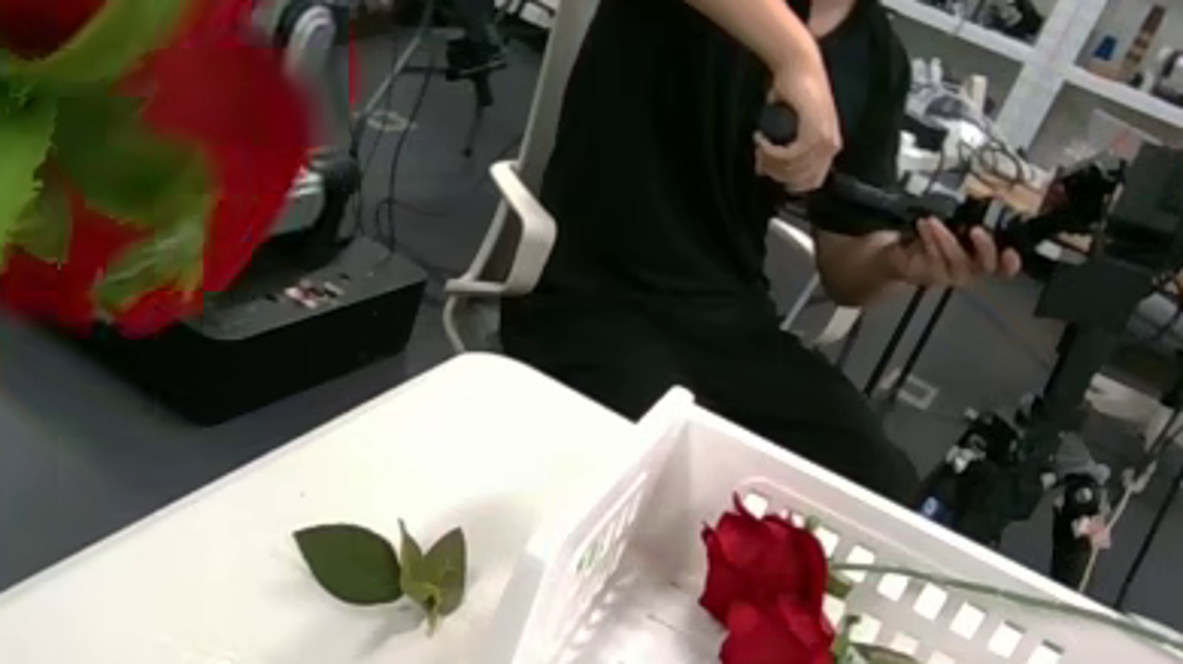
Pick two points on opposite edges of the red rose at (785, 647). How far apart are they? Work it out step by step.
Physical span ≈ 6.1 cm
Edges: (723, 647), (832, 647)
Span in pixels = 832 - 723 = 109 px
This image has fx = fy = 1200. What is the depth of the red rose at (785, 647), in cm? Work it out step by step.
Distance = focal length × physical span / span in pixels = 1200 × 6.1 / 109 = 67.2 cm
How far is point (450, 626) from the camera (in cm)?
69.8
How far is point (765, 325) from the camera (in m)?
1.50
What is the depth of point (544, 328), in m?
1.48
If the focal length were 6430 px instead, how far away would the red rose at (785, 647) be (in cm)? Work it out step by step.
Distance = focal length × physical span / span in pixels = 6430 × 6.1 / 109 = 359.8 cm
